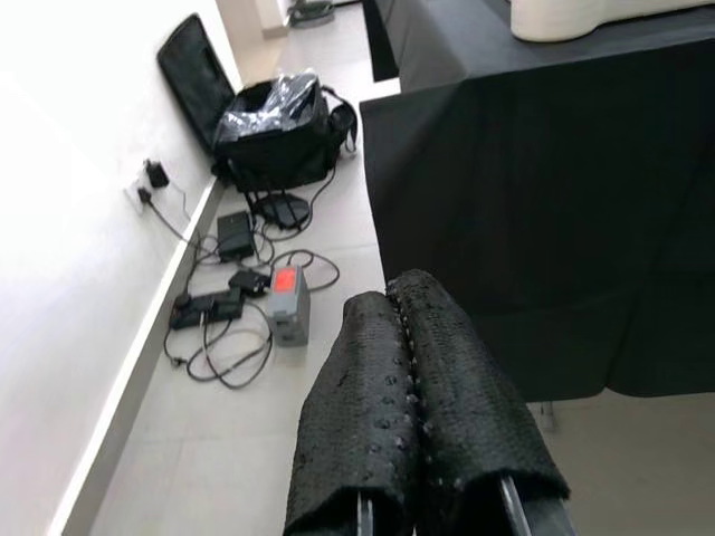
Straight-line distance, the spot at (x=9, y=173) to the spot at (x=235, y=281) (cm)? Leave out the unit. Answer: 58.6
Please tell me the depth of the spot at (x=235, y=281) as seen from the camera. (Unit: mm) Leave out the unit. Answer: 1224
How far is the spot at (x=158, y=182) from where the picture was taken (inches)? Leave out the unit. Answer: 45.1
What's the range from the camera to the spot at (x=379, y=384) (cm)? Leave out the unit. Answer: 6.2
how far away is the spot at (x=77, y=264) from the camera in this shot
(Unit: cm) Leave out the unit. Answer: 85.7
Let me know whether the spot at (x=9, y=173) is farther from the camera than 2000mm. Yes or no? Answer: no
